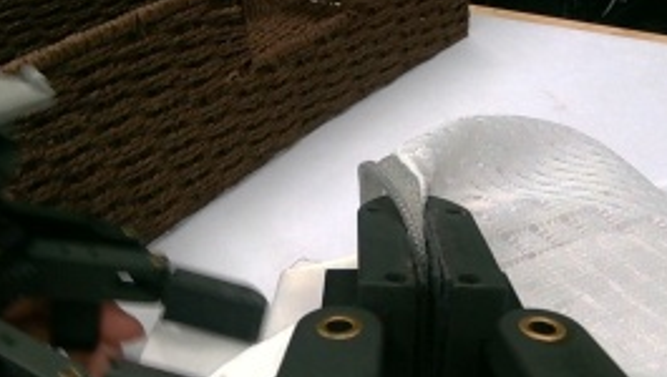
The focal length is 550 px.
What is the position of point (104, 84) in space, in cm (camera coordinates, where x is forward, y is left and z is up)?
(27.8, 11.2, 5.1)

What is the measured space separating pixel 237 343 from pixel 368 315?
6.05 inches

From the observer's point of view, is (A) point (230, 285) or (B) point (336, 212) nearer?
(A) point (230, 285)

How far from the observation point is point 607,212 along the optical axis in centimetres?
22.6

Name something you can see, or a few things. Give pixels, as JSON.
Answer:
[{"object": "mesh fabric", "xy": [610, 247]}]

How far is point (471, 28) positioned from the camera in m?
0.490

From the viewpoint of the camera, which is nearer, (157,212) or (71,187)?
(71,187)

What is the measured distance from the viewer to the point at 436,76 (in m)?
0.431

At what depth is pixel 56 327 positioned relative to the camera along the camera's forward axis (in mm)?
215

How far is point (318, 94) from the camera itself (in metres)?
0.381

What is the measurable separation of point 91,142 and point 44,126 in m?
0.023

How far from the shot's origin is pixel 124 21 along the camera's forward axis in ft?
0.897

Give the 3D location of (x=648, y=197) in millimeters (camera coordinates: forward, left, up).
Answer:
(241, -143, -4)

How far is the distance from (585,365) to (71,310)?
0.670 feet

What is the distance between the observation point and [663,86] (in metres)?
0.363

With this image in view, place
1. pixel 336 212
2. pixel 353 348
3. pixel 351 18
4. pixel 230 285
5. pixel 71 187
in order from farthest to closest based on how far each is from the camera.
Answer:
pixel 351 18, pixel 336 212, pixel 71 187, pixel 230 285, pixel 353 348

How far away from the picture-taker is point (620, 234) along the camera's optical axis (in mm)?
226

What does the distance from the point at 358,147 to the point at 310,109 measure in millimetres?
43
